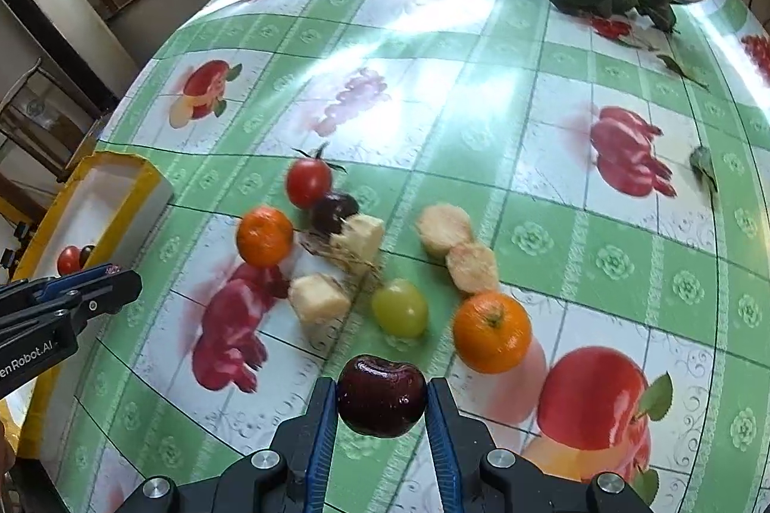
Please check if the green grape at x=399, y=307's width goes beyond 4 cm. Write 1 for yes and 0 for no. 0
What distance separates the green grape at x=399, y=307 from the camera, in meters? 0.170 m
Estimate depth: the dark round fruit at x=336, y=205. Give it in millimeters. 202 mm
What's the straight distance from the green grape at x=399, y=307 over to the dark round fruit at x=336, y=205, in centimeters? 7.3 cm
